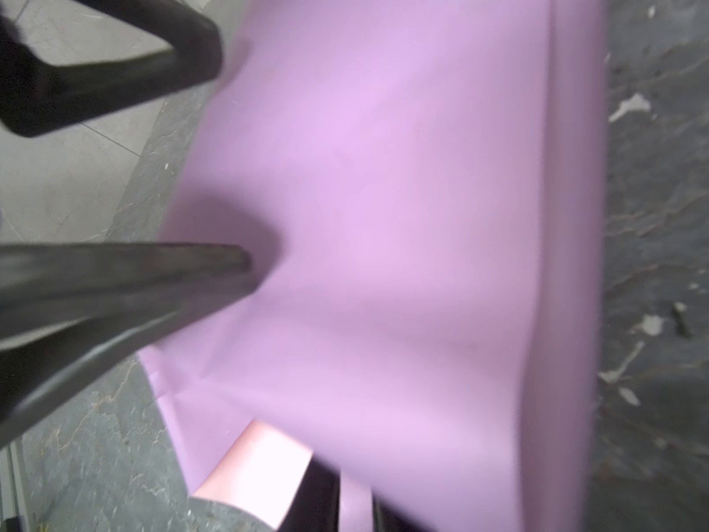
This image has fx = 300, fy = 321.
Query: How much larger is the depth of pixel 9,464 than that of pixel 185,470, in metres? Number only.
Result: 0.263
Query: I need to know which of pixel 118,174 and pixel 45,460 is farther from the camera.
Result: pixel 118,174
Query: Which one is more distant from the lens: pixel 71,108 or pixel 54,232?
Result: pixel 54,232
